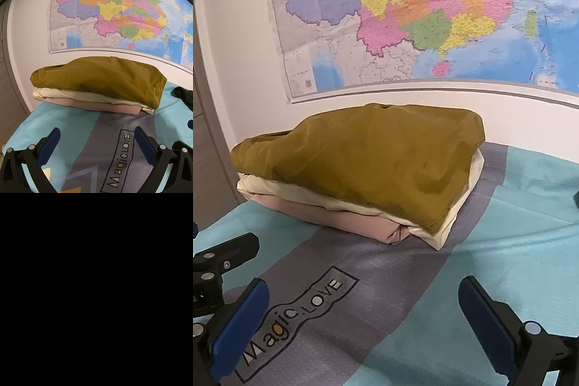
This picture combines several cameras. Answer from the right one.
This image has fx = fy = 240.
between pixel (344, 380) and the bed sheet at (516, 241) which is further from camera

The bed sheet at (516, 241) is more distant.

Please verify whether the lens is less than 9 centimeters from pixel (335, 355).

No

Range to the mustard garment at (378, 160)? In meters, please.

0.244 meters.

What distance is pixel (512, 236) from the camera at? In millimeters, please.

Estimated at 257 millimeters.

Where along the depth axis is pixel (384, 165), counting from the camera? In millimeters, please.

Somewhere near 240 millimeters.

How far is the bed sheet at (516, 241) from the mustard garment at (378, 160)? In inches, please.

Just about 7.3 inches.

